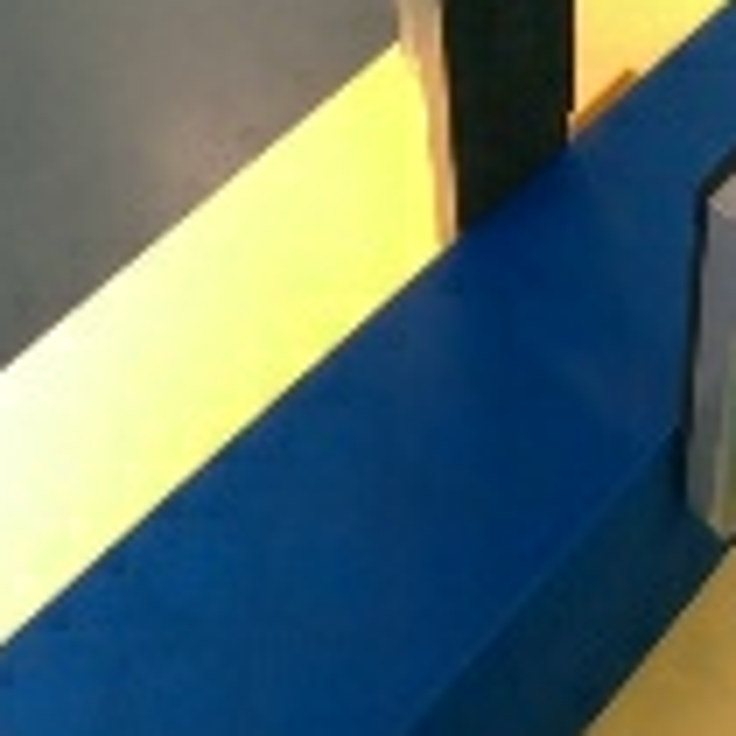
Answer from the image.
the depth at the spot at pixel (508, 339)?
About 6.0 inches
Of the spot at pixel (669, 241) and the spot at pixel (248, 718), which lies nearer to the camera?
The spot at pixel (248, 718)
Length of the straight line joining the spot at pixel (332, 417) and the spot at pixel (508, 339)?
About 1.0 inches
